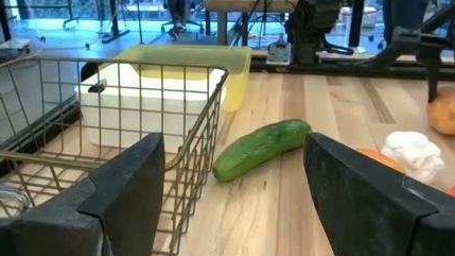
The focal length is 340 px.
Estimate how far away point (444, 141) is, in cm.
45.5
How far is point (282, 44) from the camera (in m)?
0.817
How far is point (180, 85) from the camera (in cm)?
54.6
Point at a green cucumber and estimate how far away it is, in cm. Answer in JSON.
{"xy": [276, 138], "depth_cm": 42.1}
